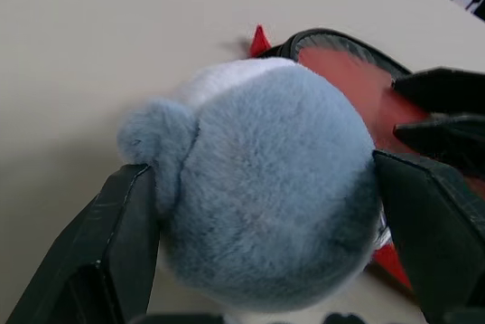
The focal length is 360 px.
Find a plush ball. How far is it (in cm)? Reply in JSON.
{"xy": [269, 178], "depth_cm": 8.6}
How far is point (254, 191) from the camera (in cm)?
8.5
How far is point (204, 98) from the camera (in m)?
0.095
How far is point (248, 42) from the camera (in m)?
0.241
